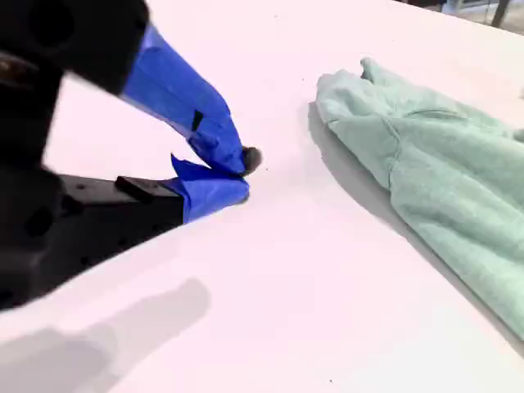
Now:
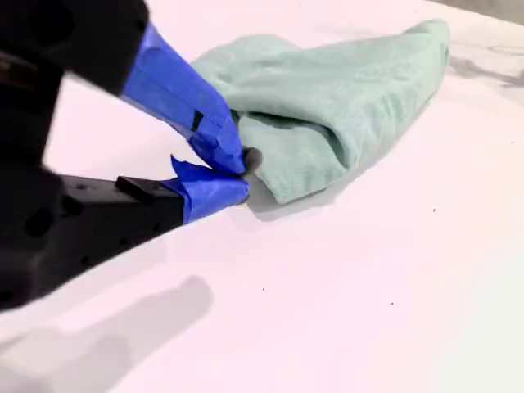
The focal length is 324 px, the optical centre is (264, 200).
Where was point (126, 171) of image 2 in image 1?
hidden
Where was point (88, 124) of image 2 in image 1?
[163, 150]
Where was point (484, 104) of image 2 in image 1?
out of view
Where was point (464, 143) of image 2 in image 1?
out of view
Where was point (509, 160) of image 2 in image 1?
out of view
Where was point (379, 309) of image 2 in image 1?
out of view
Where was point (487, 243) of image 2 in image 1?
out of view
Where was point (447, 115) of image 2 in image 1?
out of view
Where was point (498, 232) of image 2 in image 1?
out of view
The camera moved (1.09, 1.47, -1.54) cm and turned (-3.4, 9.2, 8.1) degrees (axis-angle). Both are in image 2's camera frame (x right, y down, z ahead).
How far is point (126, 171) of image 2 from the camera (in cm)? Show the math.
Match in image 1: hidden, so can't triangulate
Depth ≈ 14.6 cm
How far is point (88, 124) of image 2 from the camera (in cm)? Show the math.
Match in image 1: (163, 150)
Lens distortion: small
Corrected for the turn = (163, 150) rotated by (3.4, -9.2, -8.1) degrees = (93, 146)
Disparity in y = 146 − 124 = 22 px
Pixels from centre = 146 − 200 = -54 px
Depth = (focal length × move down − pixels from centre × move ahead) ÷ disparity = (324 × 1.47 − (-54) × (-1.54)) ÷ 22 = (476.28 − 83.16) ÷ 22 = 393.12 ÷ 22 = 17.9 cm
